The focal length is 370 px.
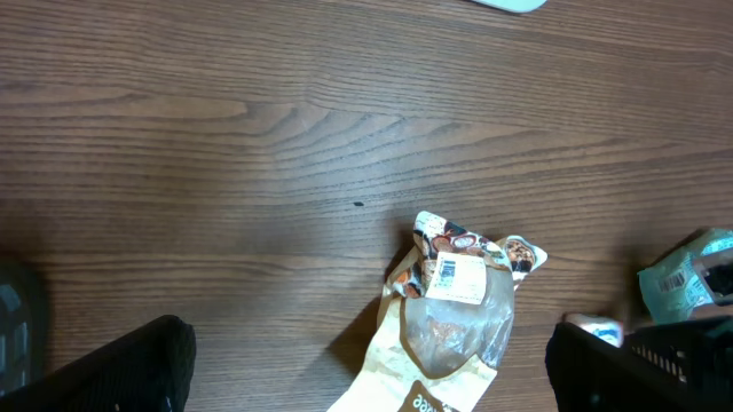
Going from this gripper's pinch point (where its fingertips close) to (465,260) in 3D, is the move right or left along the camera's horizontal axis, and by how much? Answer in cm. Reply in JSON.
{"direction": "right", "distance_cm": 7.7}

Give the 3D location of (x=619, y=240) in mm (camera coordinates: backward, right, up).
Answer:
(-388, 264, -35)

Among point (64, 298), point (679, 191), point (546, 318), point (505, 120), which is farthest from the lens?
point (679, 191)

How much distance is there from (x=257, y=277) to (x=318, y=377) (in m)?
0.103

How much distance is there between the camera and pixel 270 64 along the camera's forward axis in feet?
0.984

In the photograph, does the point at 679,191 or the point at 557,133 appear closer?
the point at 557,133

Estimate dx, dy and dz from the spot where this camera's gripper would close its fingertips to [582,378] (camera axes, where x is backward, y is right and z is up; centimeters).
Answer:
(1.4, 4.8, -0.4)

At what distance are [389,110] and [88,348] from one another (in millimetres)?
305

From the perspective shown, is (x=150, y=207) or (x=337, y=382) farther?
(x=337, y=382)

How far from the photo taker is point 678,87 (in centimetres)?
39.6

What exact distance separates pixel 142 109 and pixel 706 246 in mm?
544

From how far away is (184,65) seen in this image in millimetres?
285

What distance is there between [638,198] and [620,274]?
83mm

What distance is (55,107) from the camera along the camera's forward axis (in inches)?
10.53

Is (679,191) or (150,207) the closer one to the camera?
(150,207)

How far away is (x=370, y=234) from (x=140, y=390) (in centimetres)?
25.3

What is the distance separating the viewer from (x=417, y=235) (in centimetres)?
28.1

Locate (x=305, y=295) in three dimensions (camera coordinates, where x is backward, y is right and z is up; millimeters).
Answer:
(-316, -53, -75)

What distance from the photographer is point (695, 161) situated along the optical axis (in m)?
0.406

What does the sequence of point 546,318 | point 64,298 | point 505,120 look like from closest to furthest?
1. point 64,298
2. point 505,120
3. point 546,318

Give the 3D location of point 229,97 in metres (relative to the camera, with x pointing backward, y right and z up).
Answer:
(-0.294, -0.110, 0.087)

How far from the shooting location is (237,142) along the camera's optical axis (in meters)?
0.297

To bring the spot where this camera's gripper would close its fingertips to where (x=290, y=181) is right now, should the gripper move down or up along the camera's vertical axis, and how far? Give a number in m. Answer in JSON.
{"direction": "up", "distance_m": 0.055}

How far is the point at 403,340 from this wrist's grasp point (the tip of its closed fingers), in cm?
21.7

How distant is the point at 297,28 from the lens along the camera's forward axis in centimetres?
30.3

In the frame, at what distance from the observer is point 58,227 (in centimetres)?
27.2

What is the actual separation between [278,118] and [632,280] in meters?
0.398
